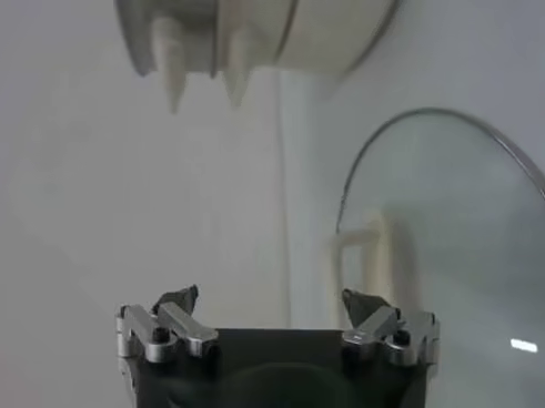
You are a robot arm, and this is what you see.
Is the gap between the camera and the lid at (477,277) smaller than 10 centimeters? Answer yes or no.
No
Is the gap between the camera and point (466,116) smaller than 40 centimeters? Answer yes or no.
Yes
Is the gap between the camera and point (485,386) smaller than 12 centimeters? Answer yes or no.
No
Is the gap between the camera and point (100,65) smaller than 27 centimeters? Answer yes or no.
No
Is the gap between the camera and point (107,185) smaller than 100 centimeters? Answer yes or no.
Yes
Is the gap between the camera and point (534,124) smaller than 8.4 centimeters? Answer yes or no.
No
